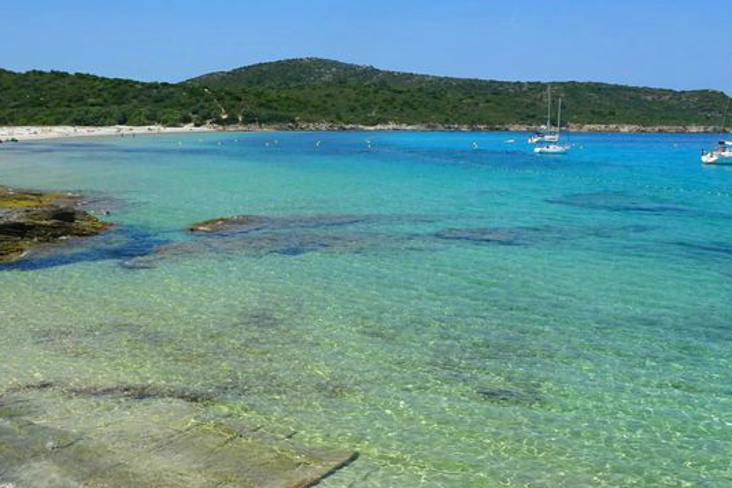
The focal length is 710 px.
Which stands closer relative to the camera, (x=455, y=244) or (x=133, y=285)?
(x=133, y=285)

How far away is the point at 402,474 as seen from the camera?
1048 cm

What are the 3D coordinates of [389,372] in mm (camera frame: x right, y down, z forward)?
(488, 2578, 14448)

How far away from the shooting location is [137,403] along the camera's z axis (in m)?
12.7

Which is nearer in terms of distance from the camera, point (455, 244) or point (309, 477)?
point (309, 477)

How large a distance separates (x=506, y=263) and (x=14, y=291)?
15.7 metres

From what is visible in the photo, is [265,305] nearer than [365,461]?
No

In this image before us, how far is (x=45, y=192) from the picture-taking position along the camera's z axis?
4438cm

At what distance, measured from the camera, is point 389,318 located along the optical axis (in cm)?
1814

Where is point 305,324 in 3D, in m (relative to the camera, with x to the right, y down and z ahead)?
(-1.51, 1.98, 17.72)

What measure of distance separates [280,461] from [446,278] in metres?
12.7

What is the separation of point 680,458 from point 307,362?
7.28 metres

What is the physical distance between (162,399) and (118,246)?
54.2 feet

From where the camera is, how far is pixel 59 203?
3779cm

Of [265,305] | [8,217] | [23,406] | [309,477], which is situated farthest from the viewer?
[8,217]

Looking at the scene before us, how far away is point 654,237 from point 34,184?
41.6 metres

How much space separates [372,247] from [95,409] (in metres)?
16.3

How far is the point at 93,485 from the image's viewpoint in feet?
31.8

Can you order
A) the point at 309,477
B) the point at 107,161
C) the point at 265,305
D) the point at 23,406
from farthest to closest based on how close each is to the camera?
the point at 107,161, the point at 265,305, the point at 23,406, the point at 309,477

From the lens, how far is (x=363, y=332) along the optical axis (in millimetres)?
17079

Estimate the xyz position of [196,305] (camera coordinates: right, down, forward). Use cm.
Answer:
(-458, 164, 1940)

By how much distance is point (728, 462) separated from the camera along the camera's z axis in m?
10.9

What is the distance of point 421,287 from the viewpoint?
2141 centimetres
